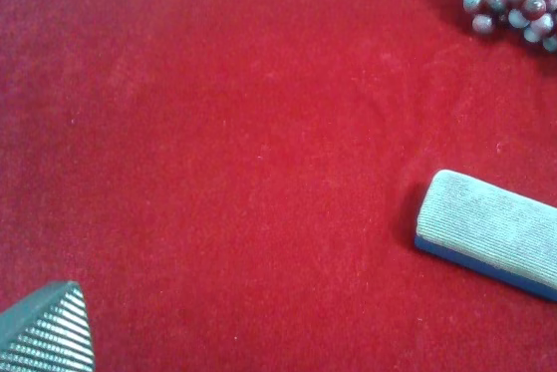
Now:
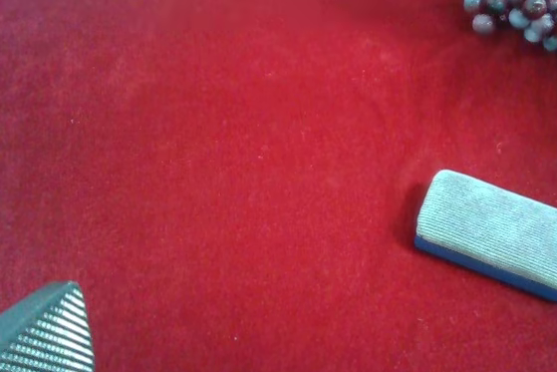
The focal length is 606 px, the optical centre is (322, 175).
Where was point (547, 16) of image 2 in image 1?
[547, 16]
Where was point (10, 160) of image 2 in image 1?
[10, 159]
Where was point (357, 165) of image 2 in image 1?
[357, 164]
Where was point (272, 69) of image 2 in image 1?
[272, 69]
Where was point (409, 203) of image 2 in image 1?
[408, 203]
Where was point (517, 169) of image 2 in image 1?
[517, 168]
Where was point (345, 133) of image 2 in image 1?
[345, 133]
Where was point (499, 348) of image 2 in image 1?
[499, 348]
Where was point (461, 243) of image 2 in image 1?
[461, 243]
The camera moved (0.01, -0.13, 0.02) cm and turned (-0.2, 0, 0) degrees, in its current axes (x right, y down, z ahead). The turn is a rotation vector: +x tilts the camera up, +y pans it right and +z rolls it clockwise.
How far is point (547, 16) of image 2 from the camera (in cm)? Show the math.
In image 1: (547, 16)
Lens distortion: small
Corrected for the turn = (547, 16) rotated by (0.2, 0, 0) degrees = (547, 14)
Parallax in y = 14 − 16 = -2 px, too small to triangulate
Estimated depth ≈ 48.7 cm
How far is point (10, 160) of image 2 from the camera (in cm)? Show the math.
In image 1: (10, 159)
Lens distortion: small
Corrected for the turn = (10, 159) rotated by (0.2, 0, 0) degrees = (10, 157)
Parallax in y = 157 − 160 = -3 px, too small to triangulate
Estimated depth ≈ 43.4 cm
